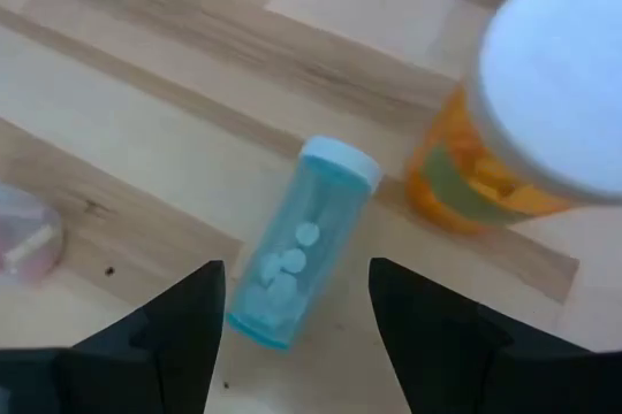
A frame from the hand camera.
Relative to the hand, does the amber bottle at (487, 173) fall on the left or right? right
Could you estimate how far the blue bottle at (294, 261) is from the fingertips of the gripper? 0.7 centimeters
